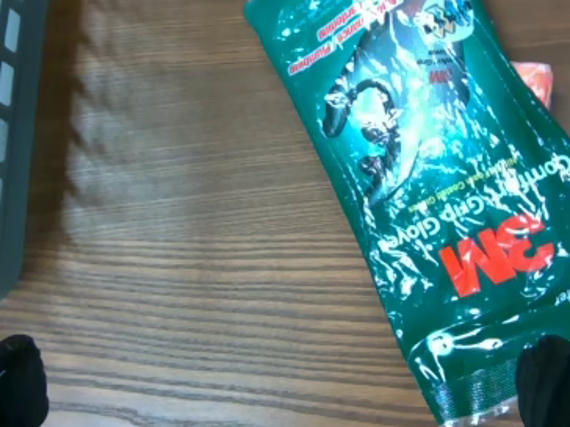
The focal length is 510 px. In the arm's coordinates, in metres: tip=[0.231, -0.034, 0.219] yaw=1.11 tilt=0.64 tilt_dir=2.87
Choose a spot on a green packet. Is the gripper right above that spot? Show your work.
Green packet: at (509, 258)
Where the gripper would land: (339, 298)
Gap right in the picture ~ 0.093 m
Gap up in the picture ~ 0.024 m
Picture right, in the arm's axes = (cos(yaw), sin(yaw)) = (cos(1.11), sin(1.11)) = (0.445, 0.896)
Picture up, in the arm's axes = (-sin(yaw), cos(yaw)) = (-0.896, 0.445)
Move = gap right * picture right + gap up * picture up = 0.093 * (0.445, 0.896) + 0.024 * (-0.896, 0.445) = (0.020, 0.094) m
Goal = tip + move = (0.231, -0.034) + (0.020, 0.094) = (0.251, 0.060) m
Distance to move = sqrt(0.020**2 + 0.094**2) = 0.096 m
Lined up (within 0.02 m)? 0.096 >= 0.02, so no
